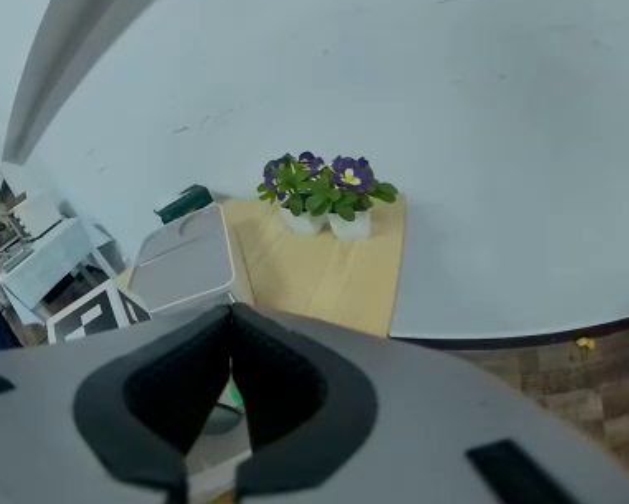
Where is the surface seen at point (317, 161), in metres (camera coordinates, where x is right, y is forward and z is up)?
(0.010, 0.385, 0.142)

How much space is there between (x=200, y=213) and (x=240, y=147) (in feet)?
0.688

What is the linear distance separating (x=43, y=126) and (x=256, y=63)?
1381 mm

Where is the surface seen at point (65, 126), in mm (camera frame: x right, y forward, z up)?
(-1115, 656, 524)

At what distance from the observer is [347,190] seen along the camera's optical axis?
0.351 m

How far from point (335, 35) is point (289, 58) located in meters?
0.101

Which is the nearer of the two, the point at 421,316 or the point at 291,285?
the point at 291,285

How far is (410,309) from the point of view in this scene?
2.787ft

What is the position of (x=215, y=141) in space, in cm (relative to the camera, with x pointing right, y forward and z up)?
(-24.9, 56.6, 28.5)

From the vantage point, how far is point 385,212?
47.5 cm

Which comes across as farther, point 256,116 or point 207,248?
point 256,116

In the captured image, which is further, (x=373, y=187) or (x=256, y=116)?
(x=256, y=116)

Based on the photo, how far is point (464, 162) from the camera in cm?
47.7

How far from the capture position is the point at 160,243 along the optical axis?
1.404 ft

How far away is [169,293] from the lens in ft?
1.066

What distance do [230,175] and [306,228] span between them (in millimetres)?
325

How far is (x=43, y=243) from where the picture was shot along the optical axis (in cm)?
89.6

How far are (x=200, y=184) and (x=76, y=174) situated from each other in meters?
0.942

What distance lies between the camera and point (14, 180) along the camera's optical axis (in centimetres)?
139.7

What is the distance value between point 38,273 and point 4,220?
0.641 m

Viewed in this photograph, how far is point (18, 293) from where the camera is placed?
75.4 centimetres
